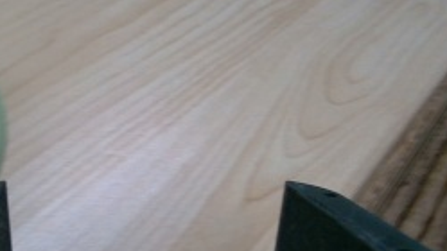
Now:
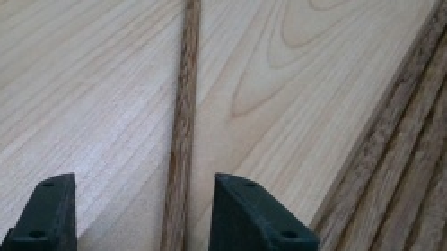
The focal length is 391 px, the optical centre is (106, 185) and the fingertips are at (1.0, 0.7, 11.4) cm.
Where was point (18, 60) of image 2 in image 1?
[58, 126]
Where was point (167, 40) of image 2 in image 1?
[194, 120]
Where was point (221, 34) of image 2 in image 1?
[243, 120]
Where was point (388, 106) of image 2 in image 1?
[390, 206]
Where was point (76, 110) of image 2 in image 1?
[105, 181]
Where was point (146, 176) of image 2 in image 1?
out of view
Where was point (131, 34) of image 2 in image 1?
[161, 112]
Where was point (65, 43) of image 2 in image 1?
[101, 115]
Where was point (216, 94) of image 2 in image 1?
[233, 177]
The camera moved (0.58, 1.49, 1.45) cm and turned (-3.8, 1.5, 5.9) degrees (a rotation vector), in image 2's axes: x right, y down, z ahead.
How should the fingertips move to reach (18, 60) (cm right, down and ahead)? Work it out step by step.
In image 1: (58, 126)
Lens distortion: small
Corrected for the turn = (58, 126) rotated by (3.8, -1.5, -5.9) degrees = (40, 105)
Parallax in y = 105 - 60 = 45 px
Pixels from centre = 105 - 185 = -80 px
Depth = (focal length × move down - pixels from centre × move ahead) / parallax = (391 × 1.49 - (-80) × 1.45) / 45 = (582.59 - (-116)) / 45 = 698.59 / 45 = 15.5 cm
Right of the camera = (x - centre x) × depth / focal length = (18 - 106) × 15.5 / 391 = -3.5 cm
Down from the camera = (y - centre y) × depth / focal length = (60 - 185) × 15.5 / 391 = -5.0 cm
From the fingertips = (right, down, depth) - fingertips = (-3.5, -5.0, 15.5) - (1.0, 0.7, 11.4) = (-4.5, -5.7, 4.1) cm
Would closing now pinch that exact spot? no
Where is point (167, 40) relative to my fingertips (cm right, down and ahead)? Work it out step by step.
In image 1: (194, 120)
Lens distortion: small
Corrected for the turn = (194, 120) rotated by (3.8, -1.5, -5.9) degrees = (176, 85)
Parallax in y = 85 - 40 = 45 px
Pixels from centre = 85 - 185 = -100 px
Depth = (focal length × move down - pixels from centre × move ahead) / parallax = (391 × 1.49 - (-100) × 1.45) / 45 = (582.59 - (-145)) / 45 = 727.59 / 45 = 16.2 cm
Right of the camera = (x - centre x) × depth / focal length = (167 - 106) × 16.2 / 391 = 2.5 cm
Down from the camera = (y - centre y) × depth / focal length = (40 - 185) × 16.2 / 391 = -6.0 cm
From the fingertips = (right, down, depth) - fingertips = (2.5, -6.0, 16.2) - (1.0, 0.7, 11.4) = (1.5, -6.7, 4.8) cm
Would closing now pinch that exact spot? no
